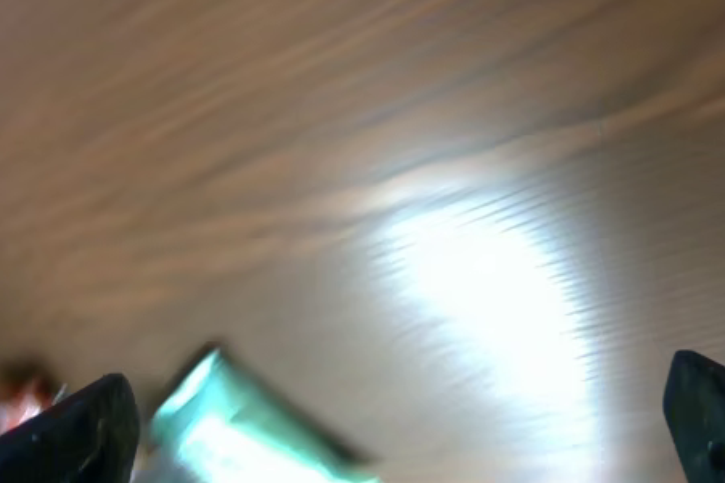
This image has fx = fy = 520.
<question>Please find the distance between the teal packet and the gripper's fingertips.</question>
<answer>23.5 cm</answer>
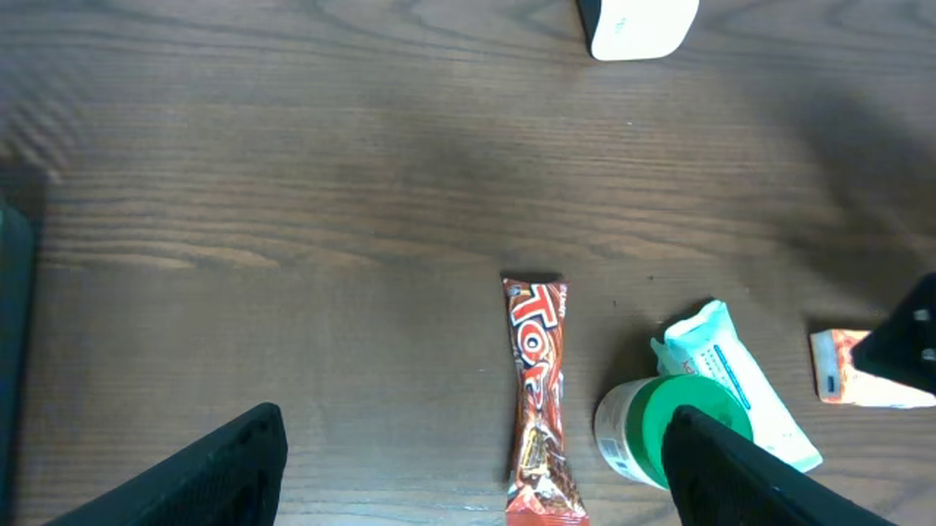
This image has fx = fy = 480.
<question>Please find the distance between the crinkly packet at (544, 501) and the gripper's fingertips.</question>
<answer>23.1 cm</answer>
